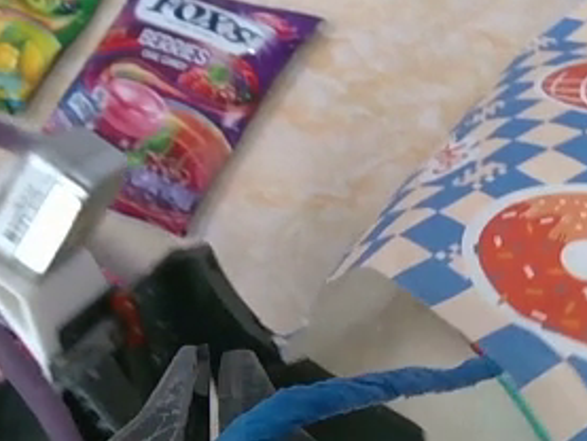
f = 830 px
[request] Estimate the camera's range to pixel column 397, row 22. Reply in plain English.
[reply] It's 0.520 meters away.
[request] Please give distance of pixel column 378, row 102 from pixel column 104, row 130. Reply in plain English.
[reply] About 0.167 meters.
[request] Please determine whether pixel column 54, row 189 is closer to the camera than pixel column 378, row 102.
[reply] yes
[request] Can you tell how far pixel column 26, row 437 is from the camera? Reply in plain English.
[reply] Its depth is about 0.253 meters.
